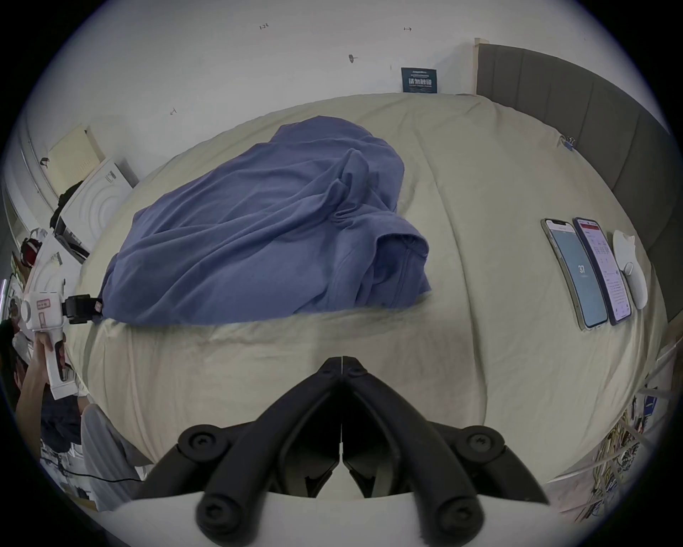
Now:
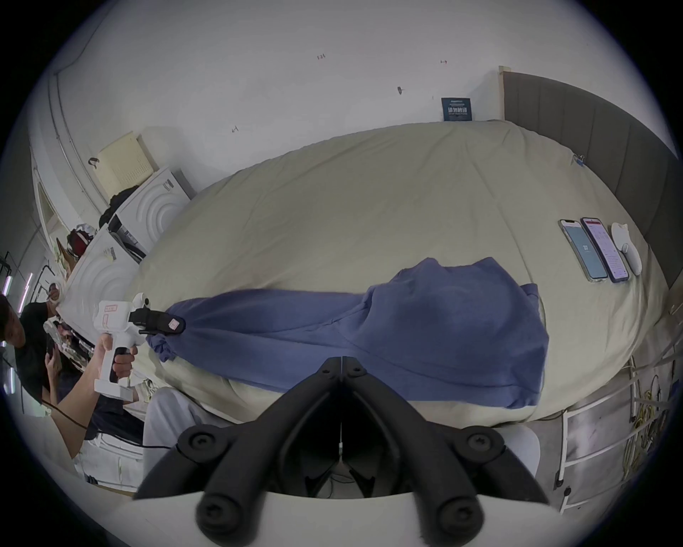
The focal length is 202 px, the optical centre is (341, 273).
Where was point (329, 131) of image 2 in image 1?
[269, 106]
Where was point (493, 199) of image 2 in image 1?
[433, 179]
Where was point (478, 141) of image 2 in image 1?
[433, 109]
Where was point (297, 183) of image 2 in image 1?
[201, 170]
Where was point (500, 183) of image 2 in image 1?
[450, 157]
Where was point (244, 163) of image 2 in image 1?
[183, 147]
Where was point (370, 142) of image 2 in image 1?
[299, 114]
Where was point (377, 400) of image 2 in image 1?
on the gripper
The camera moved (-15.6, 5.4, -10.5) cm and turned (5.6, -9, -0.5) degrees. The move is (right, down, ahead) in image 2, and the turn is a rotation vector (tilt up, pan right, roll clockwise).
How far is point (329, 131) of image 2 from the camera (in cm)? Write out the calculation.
In image 1: (269, 106)
Lens distortion: too large to triangulate
Depth by eye ~ 95.6 cm
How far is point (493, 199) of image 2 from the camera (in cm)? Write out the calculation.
In image 1: (433, 179)
Lens distortion: too large to triangulate
Depth by eye ~ 31.4 cm
